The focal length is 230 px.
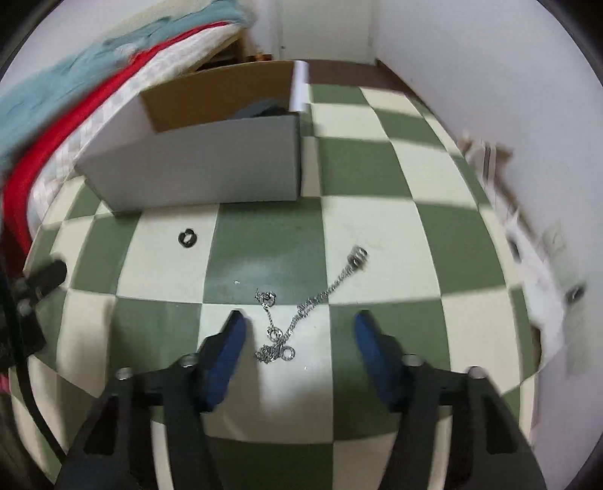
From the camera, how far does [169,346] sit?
117 millimetres

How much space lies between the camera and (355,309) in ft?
0.426

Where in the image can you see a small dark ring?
[187, 238]

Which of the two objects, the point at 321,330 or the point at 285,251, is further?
the point at 285,251

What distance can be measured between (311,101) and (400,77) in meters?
1.684

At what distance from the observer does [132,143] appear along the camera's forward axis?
10.7cm

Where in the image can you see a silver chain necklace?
[276,352]

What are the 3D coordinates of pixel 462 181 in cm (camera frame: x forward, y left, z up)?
(18.3, -16.4, 7.5)

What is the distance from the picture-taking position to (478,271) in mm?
139

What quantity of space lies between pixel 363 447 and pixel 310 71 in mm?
1987

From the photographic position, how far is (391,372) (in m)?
0.067

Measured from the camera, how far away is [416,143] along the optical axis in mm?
207

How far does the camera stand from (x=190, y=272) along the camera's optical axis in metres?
0.141

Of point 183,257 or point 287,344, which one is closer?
point 287,344

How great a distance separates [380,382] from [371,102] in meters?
0.314

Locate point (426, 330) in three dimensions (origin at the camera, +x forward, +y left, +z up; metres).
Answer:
(0.122, -0.077, -0.045)

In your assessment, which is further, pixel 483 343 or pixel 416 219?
pixel 416 219

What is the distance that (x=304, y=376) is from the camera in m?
0.113

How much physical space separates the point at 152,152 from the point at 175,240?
6.6 cm
